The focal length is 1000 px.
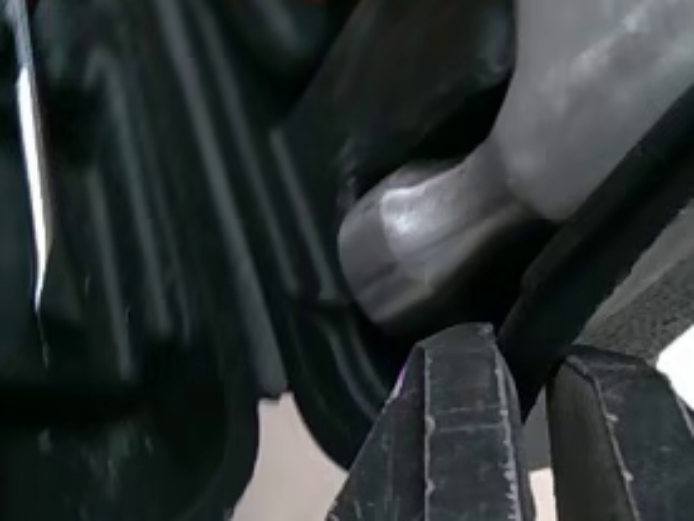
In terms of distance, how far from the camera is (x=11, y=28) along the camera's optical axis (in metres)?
0.19

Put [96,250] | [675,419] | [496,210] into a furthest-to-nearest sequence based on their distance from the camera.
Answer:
[96,250] → [496,210] → [675,419]

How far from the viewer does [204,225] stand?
6.47 inches

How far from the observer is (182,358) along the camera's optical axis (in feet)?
0.49

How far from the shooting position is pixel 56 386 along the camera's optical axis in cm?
14.4

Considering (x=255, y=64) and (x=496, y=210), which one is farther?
(x=255, y=64)

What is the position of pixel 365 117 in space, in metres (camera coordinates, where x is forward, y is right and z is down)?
(0.155, 0.003, -0.022)

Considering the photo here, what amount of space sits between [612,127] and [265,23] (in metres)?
0.09

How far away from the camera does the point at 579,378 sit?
3.86 inches

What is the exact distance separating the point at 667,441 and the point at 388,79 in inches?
3.40

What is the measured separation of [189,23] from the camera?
0.620ft

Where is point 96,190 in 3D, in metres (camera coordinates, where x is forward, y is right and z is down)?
(0.170, -0.041, -0.011)

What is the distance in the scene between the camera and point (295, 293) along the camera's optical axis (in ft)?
0.51

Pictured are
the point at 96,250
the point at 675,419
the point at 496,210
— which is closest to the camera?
the point at 675,419

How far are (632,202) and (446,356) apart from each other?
0.083 feet

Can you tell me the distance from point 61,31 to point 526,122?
0.10m

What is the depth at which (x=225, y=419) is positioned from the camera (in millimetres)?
136

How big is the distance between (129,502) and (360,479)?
0.221 ft

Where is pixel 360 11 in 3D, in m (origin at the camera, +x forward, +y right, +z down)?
(0.162, 0.003, -0.040)

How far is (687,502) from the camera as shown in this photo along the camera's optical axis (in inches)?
2.72

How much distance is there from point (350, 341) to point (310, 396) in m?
0.01

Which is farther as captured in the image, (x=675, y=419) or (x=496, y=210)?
(x=496, y=210)

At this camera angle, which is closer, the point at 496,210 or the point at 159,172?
the point at 496,210
